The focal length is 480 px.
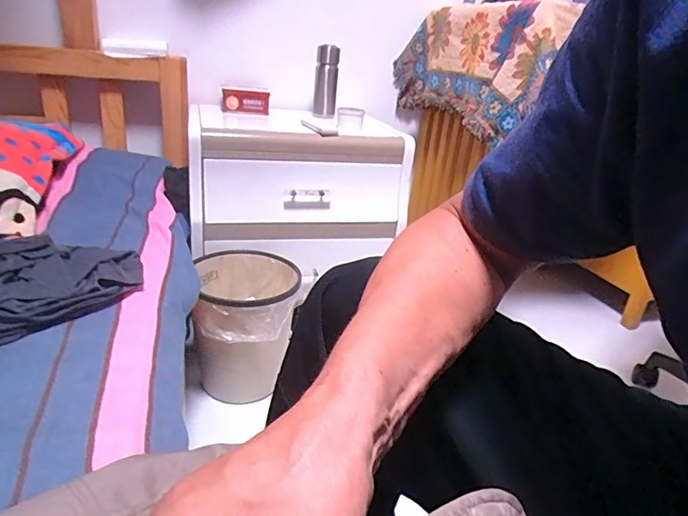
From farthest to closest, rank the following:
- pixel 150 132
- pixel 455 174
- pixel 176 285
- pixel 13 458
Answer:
pixel 455 174, pixel 150 132, pixel 176 285, pixel 13 458

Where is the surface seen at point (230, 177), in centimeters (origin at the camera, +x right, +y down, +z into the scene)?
(-24.0, -17.0, 101.3)

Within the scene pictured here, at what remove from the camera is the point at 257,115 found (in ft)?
3.984

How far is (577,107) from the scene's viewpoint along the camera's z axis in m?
0.266

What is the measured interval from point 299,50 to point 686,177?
4.165 feet

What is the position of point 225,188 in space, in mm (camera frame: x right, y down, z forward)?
(-251, -147, 1013)

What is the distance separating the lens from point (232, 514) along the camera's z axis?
178 mm

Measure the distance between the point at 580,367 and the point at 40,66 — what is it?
1.168 meters

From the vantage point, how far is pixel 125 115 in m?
1.154

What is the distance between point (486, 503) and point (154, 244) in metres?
0.742

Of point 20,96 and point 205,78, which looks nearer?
point 20,96

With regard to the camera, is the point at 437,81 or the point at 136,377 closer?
the point at 136,377

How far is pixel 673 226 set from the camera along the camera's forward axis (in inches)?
8.92

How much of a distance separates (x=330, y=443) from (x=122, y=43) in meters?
1.167

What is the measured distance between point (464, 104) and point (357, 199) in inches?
14.71

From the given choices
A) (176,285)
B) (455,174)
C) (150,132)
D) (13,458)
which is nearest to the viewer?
(13,458)

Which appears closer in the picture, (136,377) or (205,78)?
(136,377)

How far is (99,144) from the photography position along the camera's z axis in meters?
1.150

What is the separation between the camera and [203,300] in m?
0.878

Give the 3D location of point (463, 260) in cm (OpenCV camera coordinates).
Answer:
(8.7, 0.2, 35.3)

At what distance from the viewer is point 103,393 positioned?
49.3 centimetres

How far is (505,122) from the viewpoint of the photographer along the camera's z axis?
40.14 inches

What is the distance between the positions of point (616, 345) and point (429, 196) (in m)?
0.663
